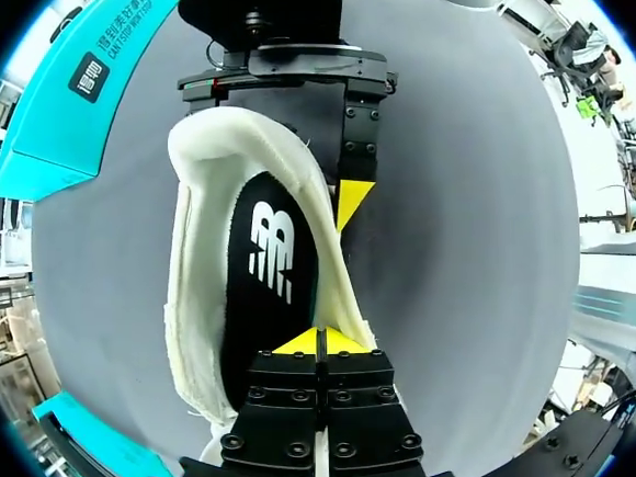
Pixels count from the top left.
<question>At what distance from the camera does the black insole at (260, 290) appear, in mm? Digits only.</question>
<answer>138</answer>
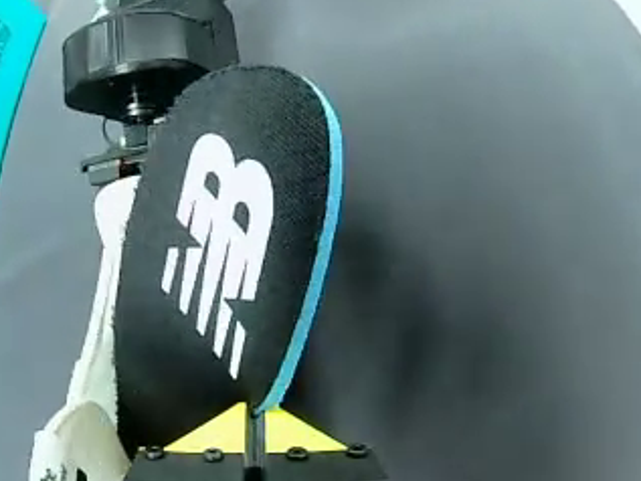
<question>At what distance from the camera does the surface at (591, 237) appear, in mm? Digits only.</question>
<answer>245</answer>
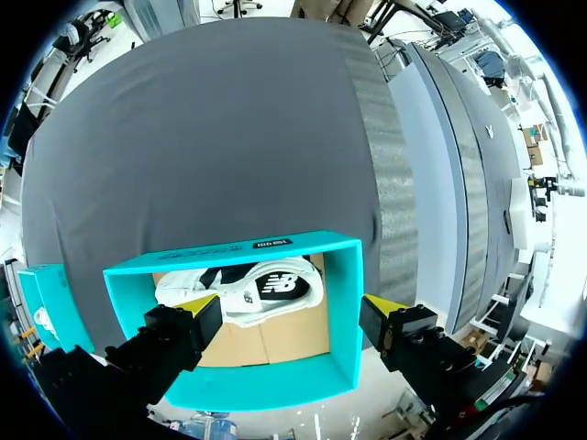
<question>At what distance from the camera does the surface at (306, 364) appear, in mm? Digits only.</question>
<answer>350</answer>
